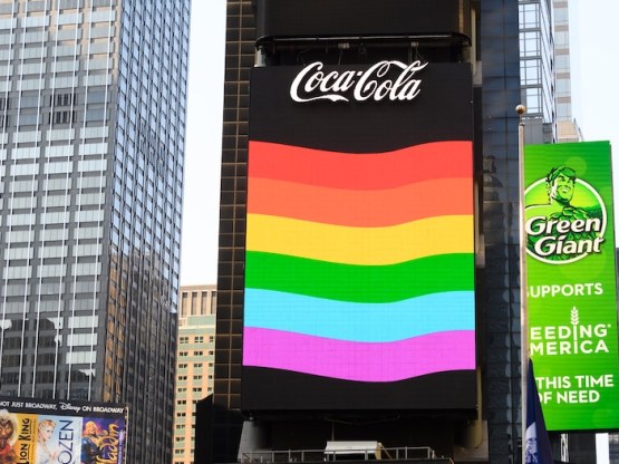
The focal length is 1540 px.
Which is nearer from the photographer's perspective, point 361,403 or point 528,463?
point 528,463

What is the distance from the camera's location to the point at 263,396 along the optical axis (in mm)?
78946

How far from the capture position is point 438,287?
261 feet

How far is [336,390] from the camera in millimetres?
78989

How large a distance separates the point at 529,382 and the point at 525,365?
52cm

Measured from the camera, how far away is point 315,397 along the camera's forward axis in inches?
3106

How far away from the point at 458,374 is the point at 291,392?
28.3ft

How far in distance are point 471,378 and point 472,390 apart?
0.62m

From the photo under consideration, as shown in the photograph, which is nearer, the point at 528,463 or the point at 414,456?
the point at 528,463

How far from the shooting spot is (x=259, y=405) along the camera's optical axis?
3101 inches

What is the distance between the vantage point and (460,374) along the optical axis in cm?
7791

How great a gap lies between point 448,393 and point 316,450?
763 centimetres

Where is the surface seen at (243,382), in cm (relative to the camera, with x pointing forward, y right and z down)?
(7891, -336, 766)

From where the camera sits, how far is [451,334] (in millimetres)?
78672

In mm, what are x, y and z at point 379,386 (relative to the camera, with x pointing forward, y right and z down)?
(78690, 3586, 7885)

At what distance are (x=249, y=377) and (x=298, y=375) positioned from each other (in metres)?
2.52

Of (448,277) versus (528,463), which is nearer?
(528,463)

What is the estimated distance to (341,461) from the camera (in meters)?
75.4

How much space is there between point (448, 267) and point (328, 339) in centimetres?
728

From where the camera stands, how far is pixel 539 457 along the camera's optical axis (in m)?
43.2

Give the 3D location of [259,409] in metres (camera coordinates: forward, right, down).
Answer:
(78.76, -2.56, 9.07)
